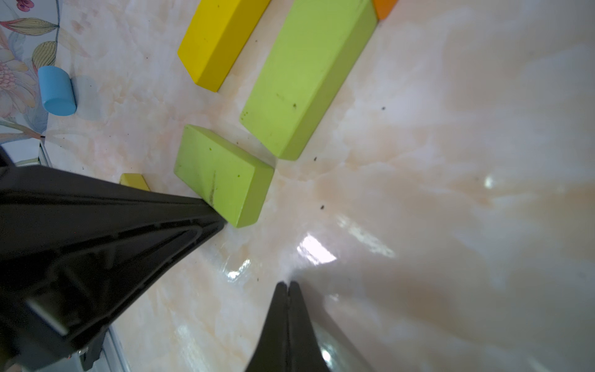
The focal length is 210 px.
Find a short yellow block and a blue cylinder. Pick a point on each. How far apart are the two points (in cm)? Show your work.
Short yellow block: at (224, 22), depth ≈ 10.4 cm
Blue cylinder: at (59, 102), depth ≈ 26.3 cm
Gap across the image ≈ 26.2 cm
Depth gap = 26.3 - 10.4 = 15.9 cm
Distance = sqrt(gap across the image^2 + depth gap^2) = sqrt(26.2^2 + 15.9^2) = 30.6 cm
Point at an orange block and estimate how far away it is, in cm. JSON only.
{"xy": [381, 12], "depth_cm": 7.5}
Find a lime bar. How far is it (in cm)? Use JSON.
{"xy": [230, 179], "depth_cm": 10.0}
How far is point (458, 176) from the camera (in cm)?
6.7
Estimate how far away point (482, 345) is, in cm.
6.4
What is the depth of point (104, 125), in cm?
22.5
